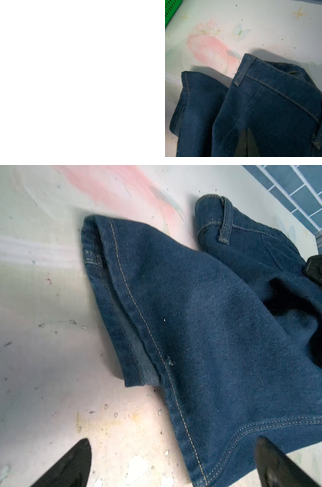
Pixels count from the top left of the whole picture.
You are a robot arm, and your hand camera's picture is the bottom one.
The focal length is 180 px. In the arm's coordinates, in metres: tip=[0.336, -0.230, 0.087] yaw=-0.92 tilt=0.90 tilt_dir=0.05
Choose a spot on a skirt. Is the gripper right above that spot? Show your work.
Skirt: at (199, 332)
Going straight down, the gripper lands at: (123, 415)
Error right in the picture ≈ 0.043 m
Error up in the picture ≈ 0.064 m
Picture right, in the arm's axes = (cos(yaw), sin(yaw)) = (cos(-0.92), sin(-0.92)) = (0.606, -0.796)
Picture up, in the arm's axes = (-sin(yaw), cos(yaw)) = (0.796, 0.606)
Move = error right × picture right + error up × picture up = 0.043 × (0.606, -0.796) + 0.064 × (0.796, 0.606) = (0.077, 0.005) m
Target = tip + move = (0.336, -0.230) + (0.077, 0.005) = (0.413, -0.225) m
Distance to move = √(0.077² + 0.005²) = 0.077 m
Lined up (within 0.02 m)? 0.077 ≥ 0.02, so no
